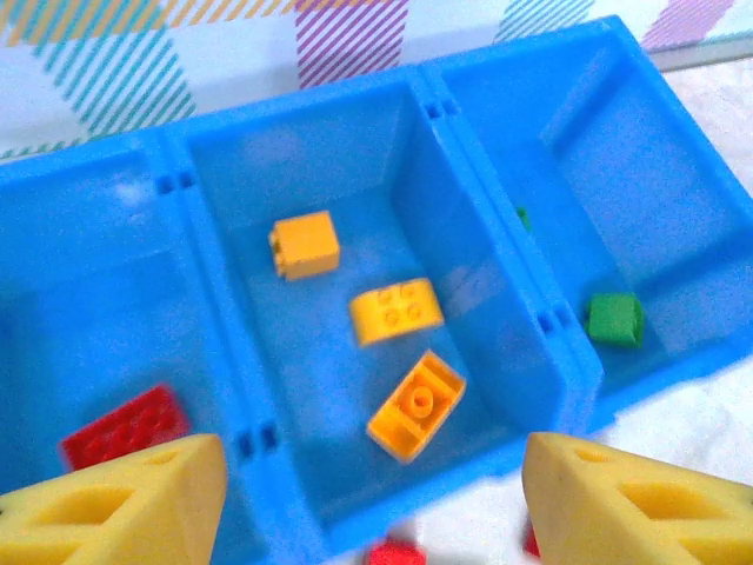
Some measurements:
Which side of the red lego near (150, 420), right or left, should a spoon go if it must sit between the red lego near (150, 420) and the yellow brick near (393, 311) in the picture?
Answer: right
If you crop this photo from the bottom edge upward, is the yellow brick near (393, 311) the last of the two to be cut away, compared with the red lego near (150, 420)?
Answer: yes
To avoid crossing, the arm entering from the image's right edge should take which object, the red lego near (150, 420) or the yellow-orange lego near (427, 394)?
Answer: the yellow-orange lego
